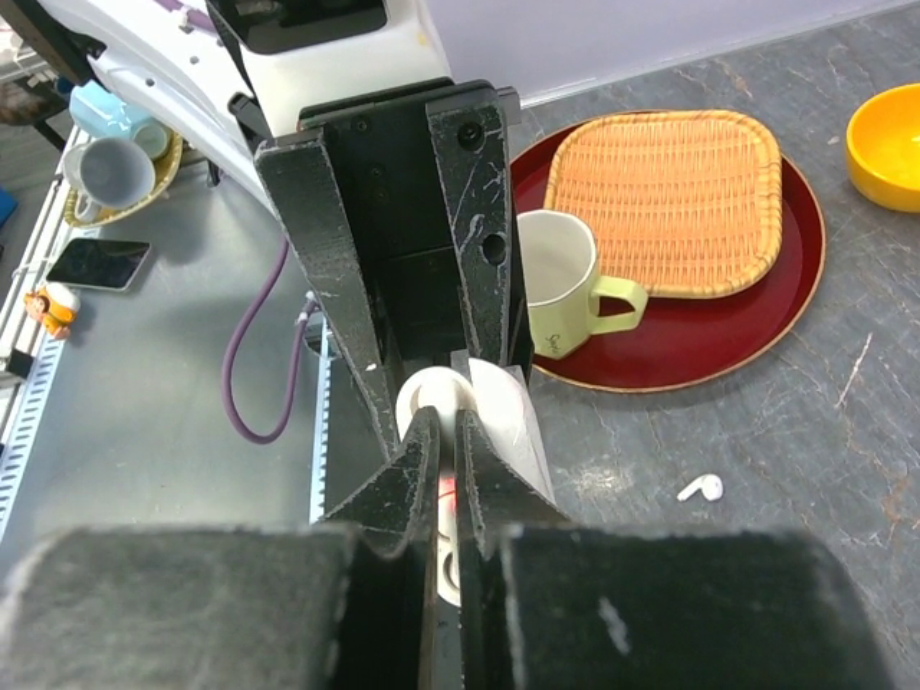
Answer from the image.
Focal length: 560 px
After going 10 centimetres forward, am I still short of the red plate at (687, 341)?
yes

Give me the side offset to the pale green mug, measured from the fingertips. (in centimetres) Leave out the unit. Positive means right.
+8.1

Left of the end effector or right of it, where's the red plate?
right

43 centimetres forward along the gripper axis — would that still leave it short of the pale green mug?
no

